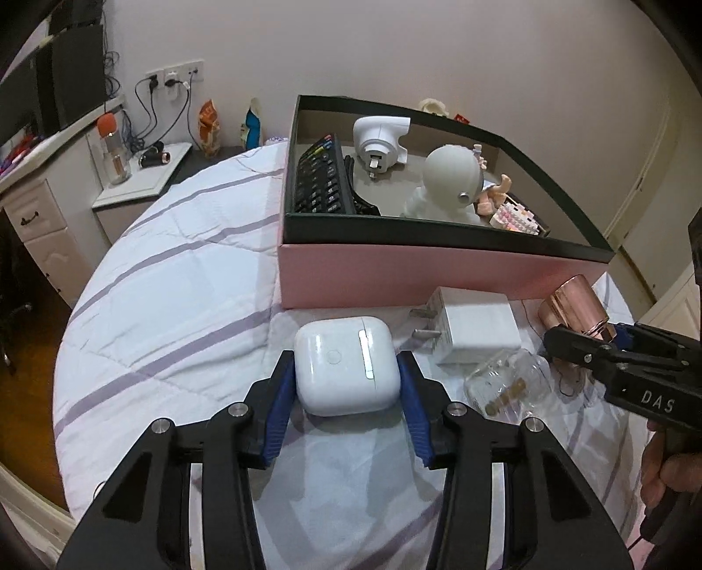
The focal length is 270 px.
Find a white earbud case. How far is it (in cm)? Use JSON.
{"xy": [344, 364], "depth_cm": 10.5}
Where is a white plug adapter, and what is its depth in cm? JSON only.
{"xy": [476, 327], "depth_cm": 12.3}
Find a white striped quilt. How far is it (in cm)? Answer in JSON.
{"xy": [175, 297], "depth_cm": 12.9}
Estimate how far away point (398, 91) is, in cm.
85.6
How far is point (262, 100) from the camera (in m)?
0.80
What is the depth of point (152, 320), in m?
0.12
